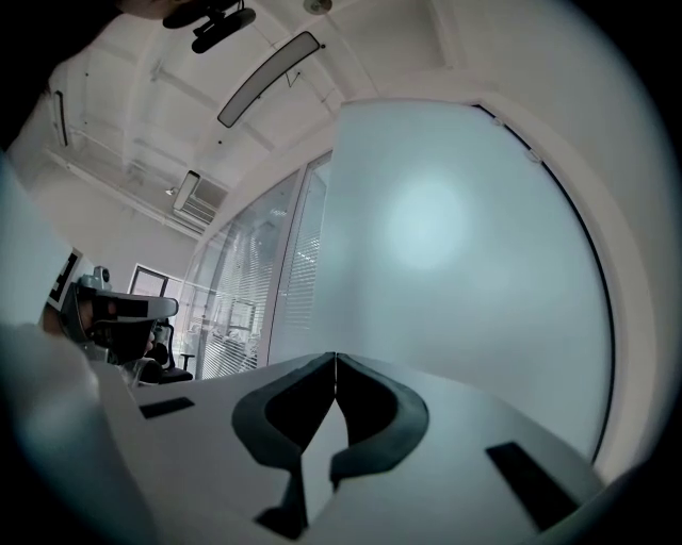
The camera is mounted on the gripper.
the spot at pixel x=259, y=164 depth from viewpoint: 2265 mm.
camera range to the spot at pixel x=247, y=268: 1096 mm.
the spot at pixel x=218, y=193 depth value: 2916 mm.
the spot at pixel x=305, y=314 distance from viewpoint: 671 mm.
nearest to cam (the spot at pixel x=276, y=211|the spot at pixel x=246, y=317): The spot at pixel x=246, y=317.
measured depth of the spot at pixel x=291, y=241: 894 mm.
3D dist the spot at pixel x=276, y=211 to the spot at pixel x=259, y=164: 1956 mm.
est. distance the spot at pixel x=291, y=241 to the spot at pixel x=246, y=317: 553 mm.
